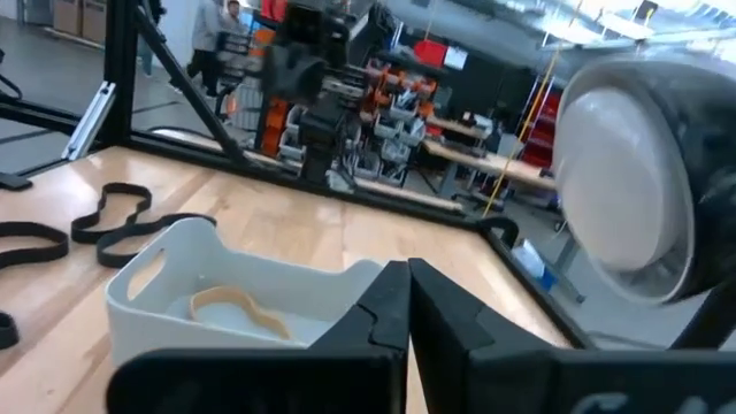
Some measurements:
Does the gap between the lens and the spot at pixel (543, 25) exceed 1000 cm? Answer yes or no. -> no
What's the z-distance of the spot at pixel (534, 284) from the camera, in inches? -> 23.3
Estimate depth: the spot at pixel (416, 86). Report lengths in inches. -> 84.0
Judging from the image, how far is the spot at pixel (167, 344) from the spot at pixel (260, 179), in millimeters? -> 494
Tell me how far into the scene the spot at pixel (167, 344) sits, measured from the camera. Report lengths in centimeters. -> 22.7
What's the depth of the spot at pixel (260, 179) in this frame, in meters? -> 0.695
